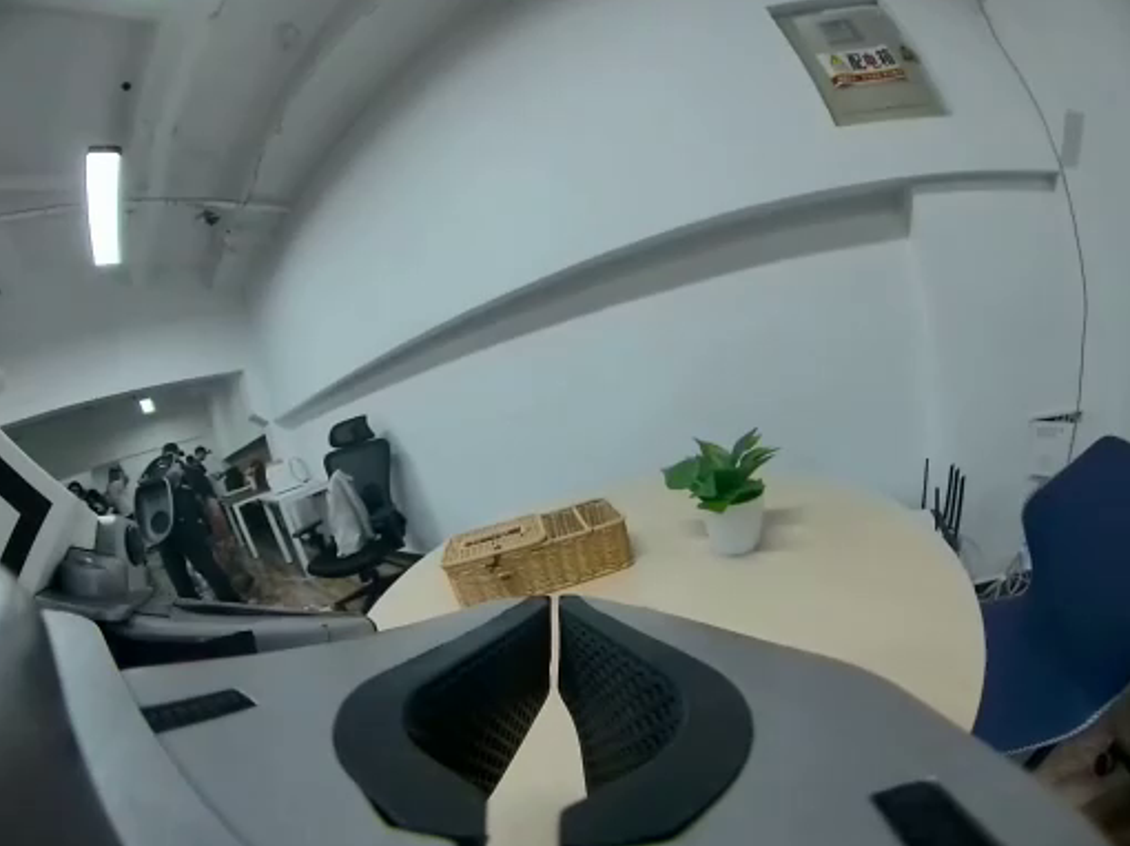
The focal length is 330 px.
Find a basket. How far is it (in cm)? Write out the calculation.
Pixel: (539, 552)
Edges: (448, 576), (629, 533)
Size in pixels = √((629 - 448)² + (576 - 533)²) = 186 px
Real size ≈ 30.3 cm
Depth = focal length × real size / size in pixels = 330 × 30.3 / 186 = 53.8 cm
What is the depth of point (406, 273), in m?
1.602
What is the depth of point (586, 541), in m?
0.523
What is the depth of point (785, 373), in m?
1.049
